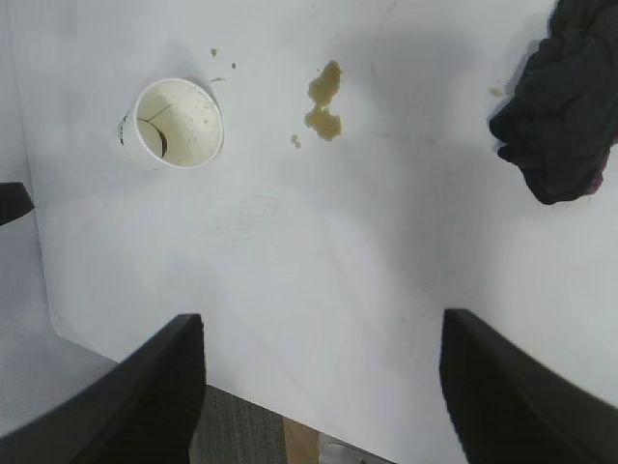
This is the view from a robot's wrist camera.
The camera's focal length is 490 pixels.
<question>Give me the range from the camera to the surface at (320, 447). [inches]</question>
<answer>18.0 in</answer>
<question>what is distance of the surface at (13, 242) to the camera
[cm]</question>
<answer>75.3 cm</answer>
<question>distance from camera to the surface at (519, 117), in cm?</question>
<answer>28.4 cm</answer>
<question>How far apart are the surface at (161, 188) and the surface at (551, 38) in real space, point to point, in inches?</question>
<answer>16.5 in</answer>
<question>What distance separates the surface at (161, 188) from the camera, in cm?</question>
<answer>55.9 cm</answer>
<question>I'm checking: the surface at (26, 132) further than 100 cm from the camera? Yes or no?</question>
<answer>No</answer>
